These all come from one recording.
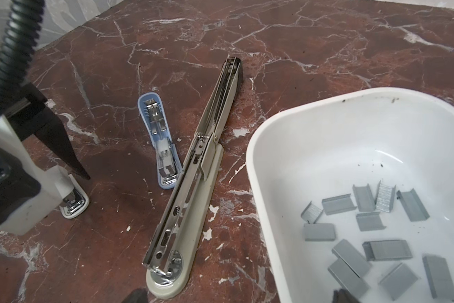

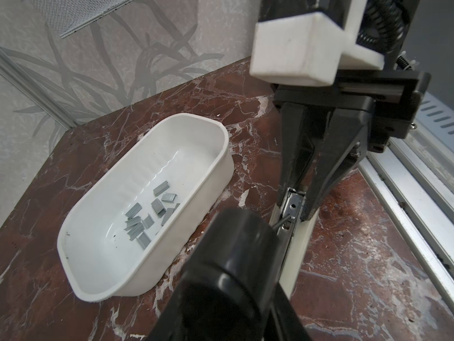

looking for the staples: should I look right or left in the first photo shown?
right
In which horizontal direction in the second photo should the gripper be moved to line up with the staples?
left
